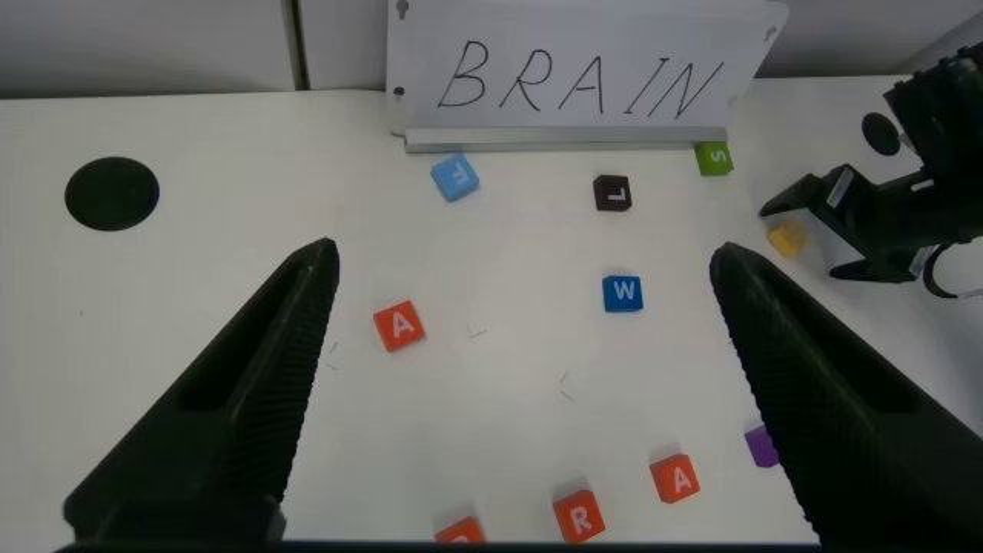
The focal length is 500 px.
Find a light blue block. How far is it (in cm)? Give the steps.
Location: (455, 177)
Edges: (447, 160), (464, 195)
Size in pixels = √((464 - 447)² + (195 - 160)²) = 39 px
True size ≈ 3.3 cm
Depth = focal length · true size / size in pixels = 500 · 3.3 / 39 = 42.3 cm
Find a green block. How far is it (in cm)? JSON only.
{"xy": [714, 162], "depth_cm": 49.3}
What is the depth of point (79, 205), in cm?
35.3
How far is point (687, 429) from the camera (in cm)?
42.5
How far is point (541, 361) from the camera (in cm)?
40.8
